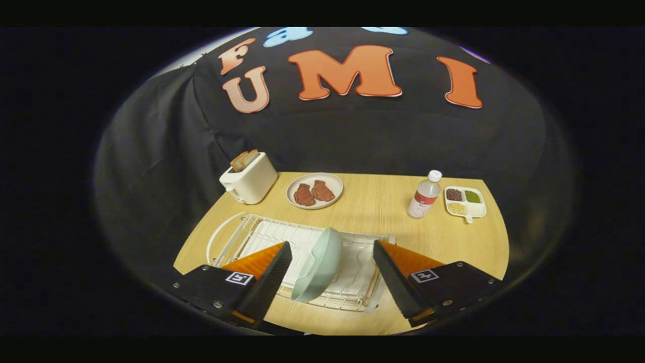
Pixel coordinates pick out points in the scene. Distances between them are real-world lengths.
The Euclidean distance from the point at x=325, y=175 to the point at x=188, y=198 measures 929 millimeters.
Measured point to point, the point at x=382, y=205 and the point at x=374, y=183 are 125 millimeters apart.
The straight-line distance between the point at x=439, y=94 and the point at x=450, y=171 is 363 millimeters.
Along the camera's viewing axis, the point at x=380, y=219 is 464 millimeters out.
